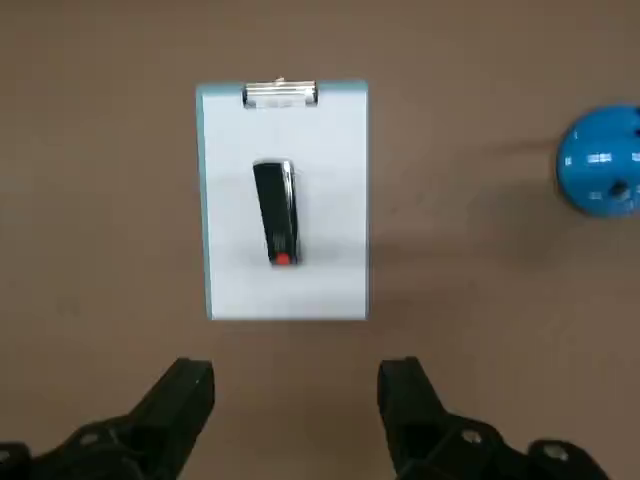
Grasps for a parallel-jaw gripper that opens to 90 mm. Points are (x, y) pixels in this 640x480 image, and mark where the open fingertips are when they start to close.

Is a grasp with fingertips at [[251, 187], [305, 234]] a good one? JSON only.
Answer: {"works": true}

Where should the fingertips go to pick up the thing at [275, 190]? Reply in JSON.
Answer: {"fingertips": [[256, 217], [305, 212]]}

